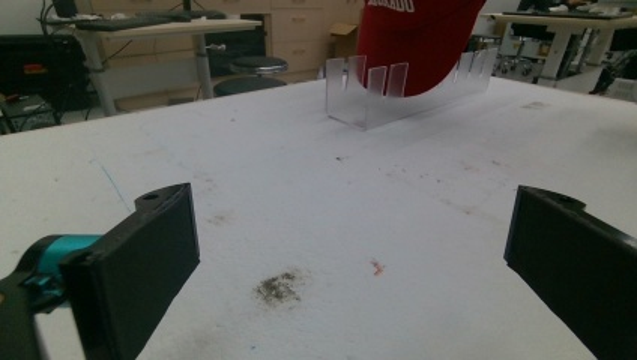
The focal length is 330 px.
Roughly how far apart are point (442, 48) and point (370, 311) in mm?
317

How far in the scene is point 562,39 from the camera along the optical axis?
1.701m

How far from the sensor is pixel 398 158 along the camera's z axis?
309mm

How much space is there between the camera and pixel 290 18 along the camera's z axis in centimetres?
283.9

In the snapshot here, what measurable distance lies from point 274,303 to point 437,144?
250 mm

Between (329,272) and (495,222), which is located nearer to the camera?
(329,272)

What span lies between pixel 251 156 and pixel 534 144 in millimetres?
295

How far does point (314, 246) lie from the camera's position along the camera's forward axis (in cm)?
19.8

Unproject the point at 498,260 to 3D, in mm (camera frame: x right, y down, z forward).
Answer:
(106, 47, 192)

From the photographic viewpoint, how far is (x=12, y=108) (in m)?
1.317

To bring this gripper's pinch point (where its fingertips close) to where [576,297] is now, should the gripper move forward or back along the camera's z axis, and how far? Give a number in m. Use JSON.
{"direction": "back", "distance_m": 0.041}

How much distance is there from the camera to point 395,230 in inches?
8.44

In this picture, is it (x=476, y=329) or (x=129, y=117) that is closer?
(x=476, y=329)

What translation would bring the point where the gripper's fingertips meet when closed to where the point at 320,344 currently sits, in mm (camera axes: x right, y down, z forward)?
(-9, 65, 30)

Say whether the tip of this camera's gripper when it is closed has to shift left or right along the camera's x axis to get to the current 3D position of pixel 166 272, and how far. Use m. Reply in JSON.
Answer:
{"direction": "left", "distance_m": 0.046}

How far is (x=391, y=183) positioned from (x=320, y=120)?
0.157m

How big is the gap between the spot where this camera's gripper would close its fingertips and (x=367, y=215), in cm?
11.8

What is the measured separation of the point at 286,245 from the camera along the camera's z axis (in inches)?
7.85

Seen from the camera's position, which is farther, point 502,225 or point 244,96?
point 244,96

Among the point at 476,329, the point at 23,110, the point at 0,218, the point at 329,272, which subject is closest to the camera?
the point at 476,329

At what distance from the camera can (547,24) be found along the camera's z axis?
1.673 meters

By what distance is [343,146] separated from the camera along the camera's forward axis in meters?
0.329

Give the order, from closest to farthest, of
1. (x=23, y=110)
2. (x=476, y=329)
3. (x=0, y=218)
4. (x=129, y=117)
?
(x=476, y=329) < (x=0, y=218) < (x=129, y=117) < (x=23, y=110)

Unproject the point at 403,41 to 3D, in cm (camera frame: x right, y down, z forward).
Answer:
(9.3, -15.4, 35.9)

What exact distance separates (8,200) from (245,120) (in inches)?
8.83

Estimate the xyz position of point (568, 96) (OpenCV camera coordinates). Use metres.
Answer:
(0.402, -0.134, 0.520)

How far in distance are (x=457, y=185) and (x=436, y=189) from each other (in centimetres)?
2.1
